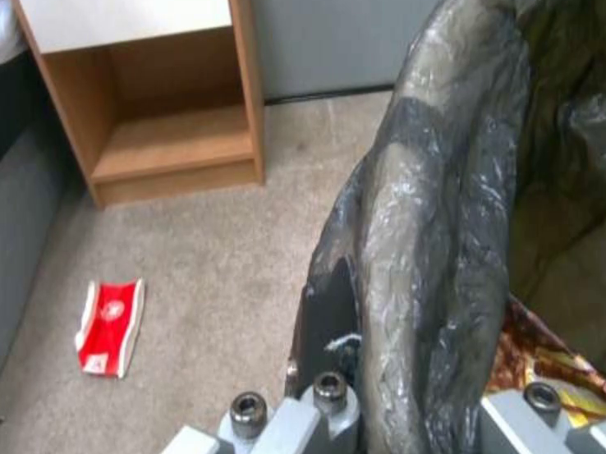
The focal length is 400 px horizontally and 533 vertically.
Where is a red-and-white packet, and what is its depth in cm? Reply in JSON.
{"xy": [105, 339], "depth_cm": 68.8}
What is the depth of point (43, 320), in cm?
74.6
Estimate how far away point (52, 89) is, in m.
0.775
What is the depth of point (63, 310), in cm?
75.5
